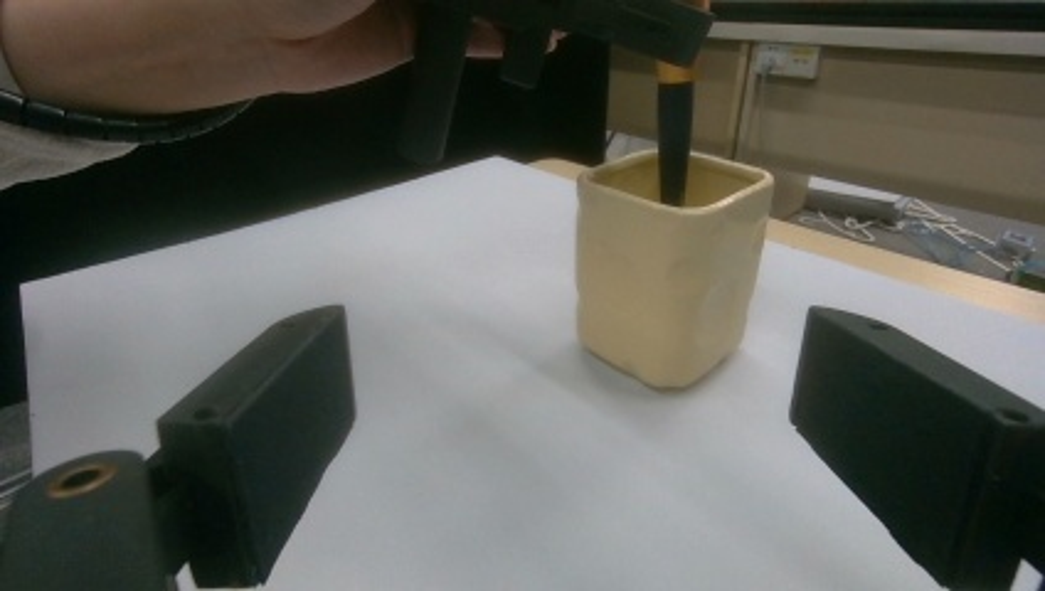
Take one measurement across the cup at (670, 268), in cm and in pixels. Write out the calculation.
Physical size: about 9.7 cm
Edge pixels: (576, 255), (754, 281)
Size in the image = sqrt((754 - 576)^2 + (281 - 255)^2) = 180 px
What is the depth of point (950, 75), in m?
1.25
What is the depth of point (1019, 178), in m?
1.26
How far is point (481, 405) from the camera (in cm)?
29.4
